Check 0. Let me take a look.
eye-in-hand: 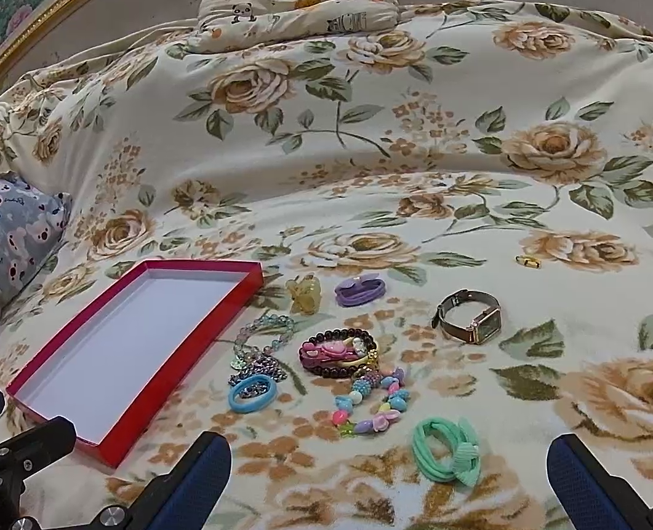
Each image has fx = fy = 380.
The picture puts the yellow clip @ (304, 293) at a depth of 15.0 inches.
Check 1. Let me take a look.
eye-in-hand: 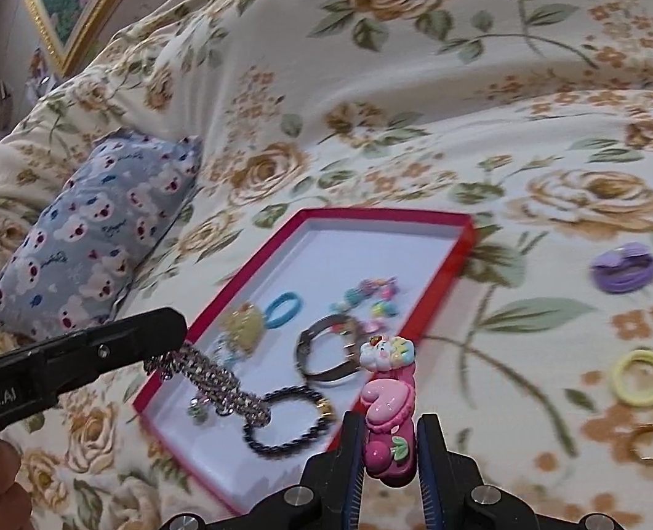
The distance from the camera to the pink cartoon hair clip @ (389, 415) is 4.3 inches.
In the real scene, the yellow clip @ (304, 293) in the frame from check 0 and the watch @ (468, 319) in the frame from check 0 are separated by 6.4 inches, point to point.
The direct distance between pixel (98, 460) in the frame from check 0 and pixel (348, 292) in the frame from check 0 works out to 11.2 inches.
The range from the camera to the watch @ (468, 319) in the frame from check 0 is 12.4 inches.
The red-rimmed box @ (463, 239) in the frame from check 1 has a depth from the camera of 11.5 inches.
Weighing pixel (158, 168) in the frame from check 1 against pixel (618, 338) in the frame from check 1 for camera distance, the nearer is pixel (618, 338) in the frame from check 1.
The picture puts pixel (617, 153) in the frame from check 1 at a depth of 11.9 inches.
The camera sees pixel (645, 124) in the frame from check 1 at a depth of 11.8 inches.
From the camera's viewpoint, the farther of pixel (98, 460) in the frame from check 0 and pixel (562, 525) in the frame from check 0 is pixel (98, 460) in the frame from check 0.
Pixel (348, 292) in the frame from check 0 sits 15.1 inches from the camera.
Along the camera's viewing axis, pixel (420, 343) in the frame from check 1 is 10.1 inches out.
